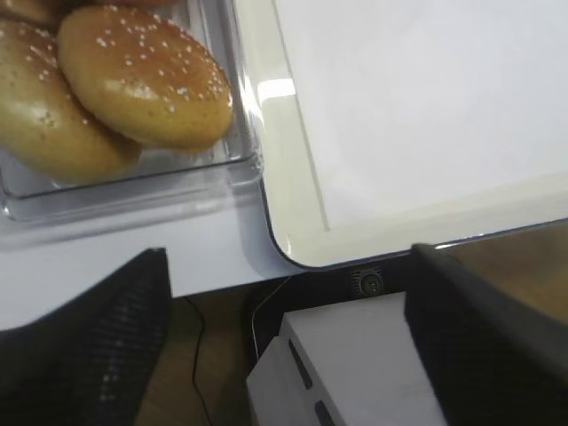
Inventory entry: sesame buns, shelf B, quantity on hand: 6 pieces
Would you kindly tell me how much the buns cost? I'm sorry, but I can't tell their price from the photo.
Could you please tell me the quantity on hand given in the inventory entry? 6 pieces
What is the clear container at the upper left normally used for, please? Holding or storing items
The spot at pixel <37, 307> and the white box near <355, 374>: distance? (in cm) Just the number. 56.9
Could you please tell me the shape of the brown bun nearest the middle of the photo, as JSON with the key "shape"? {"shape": "oval"}
